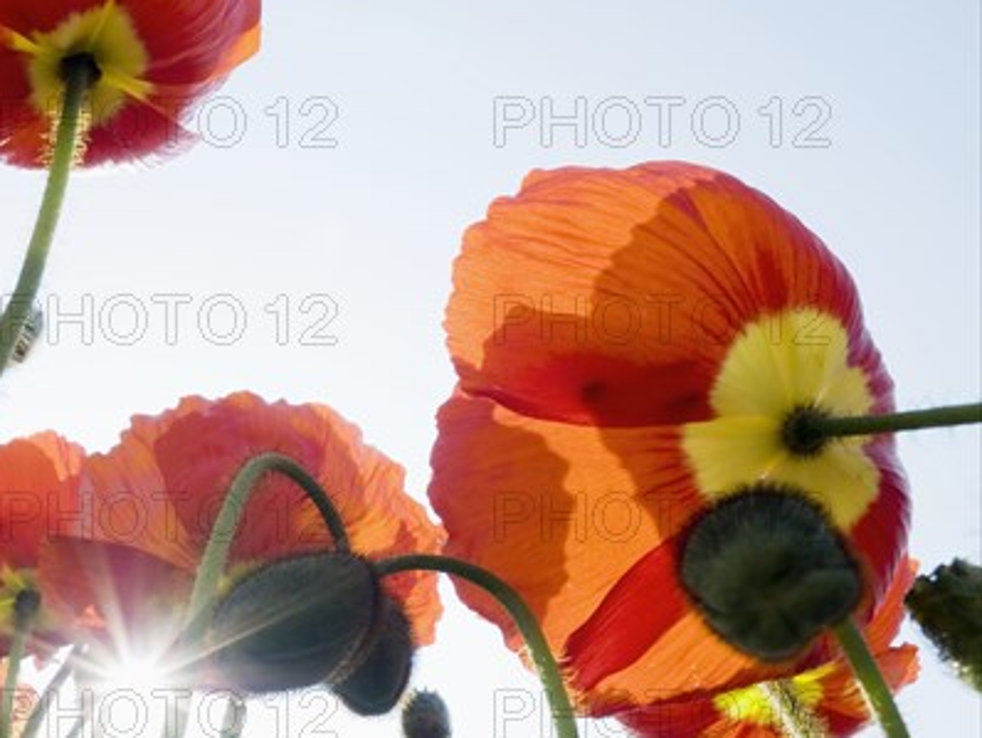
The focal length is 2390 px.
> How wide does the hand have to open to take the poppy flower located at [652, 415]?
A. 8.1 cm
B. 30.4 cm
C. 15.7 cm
A
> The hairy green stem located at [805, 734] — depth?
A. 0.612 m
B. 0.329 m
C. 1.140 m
B
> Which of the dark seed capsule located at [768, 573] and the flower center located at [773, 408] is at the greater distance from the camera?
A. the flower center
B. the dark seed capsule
A
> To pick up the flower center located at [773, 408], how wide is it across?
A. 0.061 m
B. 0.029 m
B
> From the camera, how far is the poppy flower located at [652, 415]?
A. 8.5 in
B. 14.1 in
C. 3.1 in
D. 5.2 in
B
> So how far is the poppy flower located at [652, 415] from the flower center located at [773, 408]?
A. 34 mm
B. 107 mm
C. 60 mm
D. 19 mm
D
